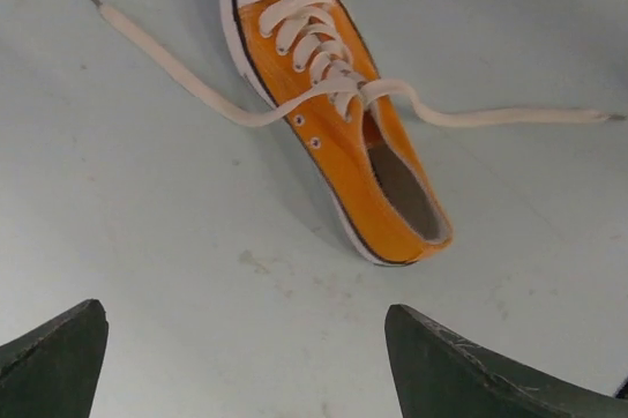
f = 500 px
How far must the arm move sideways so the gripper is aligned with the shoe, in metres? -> 0.038 meters to the right.
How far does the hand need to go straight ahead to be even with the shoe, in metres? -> 0.224 meters.
